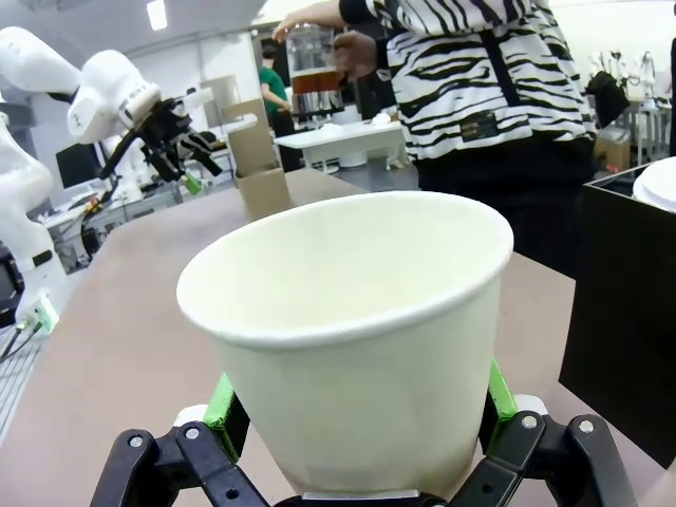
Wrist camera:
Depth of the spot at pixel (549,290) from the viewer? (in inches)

13.1

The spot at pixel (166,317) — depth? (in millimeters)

430

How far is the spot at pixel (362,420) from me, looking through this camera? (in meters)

0.075

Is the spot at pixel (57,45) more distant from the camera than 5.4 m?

No

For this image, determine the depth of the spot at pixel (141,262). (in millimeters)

638

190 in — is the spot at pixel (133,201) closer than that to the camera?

Yes

